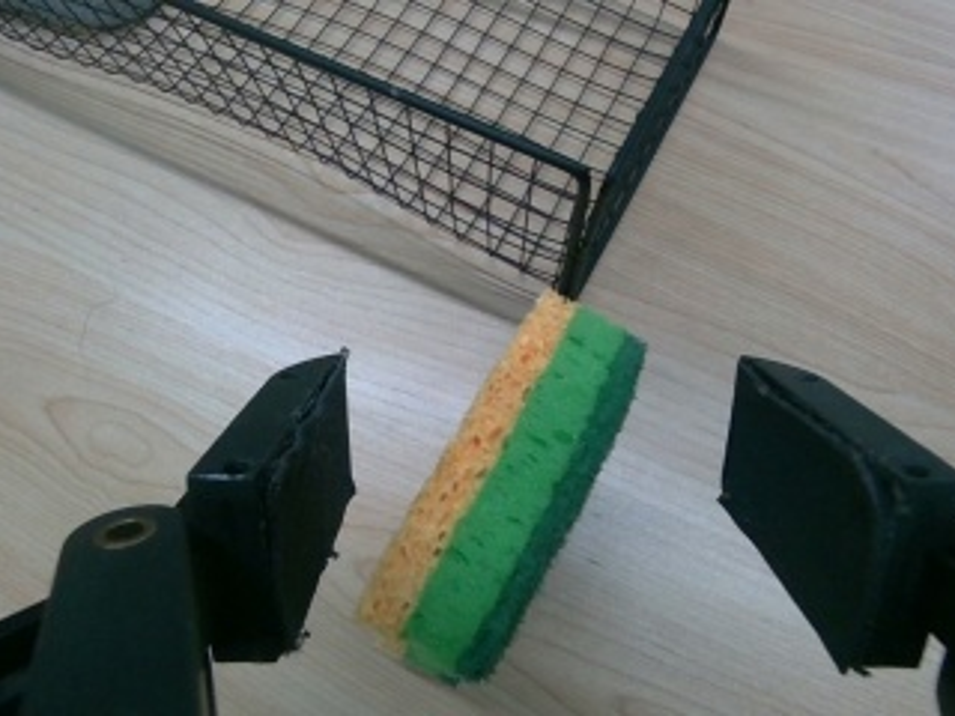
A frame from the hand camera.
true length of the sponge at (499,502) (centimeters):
7.6
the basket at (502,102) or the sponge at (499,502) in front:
sponge
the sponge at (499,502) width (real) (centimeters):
2.7
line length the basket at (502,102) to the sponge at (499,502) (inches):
7.9
